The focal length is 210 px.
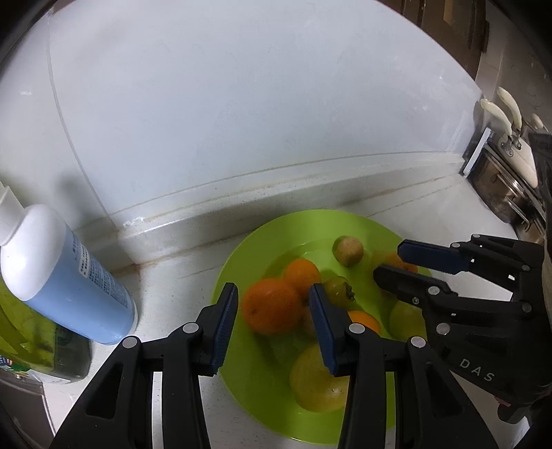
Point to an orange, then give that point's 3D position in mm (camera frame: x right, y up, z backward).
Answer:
(271,306), at (-1, -47, -134)

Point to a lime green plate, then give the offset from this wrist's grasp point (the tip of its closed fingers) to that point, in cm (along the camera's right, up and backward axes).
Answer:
(242, 256), offset (-2.7, 1.6, -5.2)

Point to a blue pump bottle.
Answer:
(59,273)

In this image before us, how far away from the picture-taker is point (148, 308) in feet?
0.534

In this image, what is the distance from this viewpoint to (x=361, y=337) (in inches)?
2.78

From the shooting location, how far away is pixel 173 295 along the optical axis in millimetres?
174

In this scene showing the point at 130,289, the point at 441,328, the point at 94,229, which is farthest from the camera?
the point at 130,289

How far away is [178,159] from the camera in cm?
14.5

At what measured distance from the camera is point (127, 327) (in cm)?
13.1

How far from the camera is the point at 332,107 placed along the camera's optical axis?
0.162 metres

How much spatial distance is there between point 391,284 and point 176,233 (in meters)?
0.181

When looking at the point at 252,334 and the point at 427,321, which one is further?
the point at 252,334

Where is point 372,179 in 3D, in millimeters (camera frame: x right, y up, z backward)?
(128, 72, -247)

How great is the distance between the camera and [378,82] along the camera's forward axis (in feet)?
0.496

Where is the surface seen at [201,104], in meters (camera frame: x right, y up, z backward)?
(-0.049, 0.089, -0.120)

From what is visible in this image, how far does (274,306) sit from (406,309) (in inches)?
4.08

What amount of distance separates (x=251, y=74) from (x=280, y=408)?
0.232m

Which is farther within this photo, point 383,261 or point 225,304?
point 383,261

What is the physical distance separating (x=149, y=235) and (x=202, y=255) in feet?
0.189

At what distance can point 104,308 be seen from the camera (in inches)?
4.09
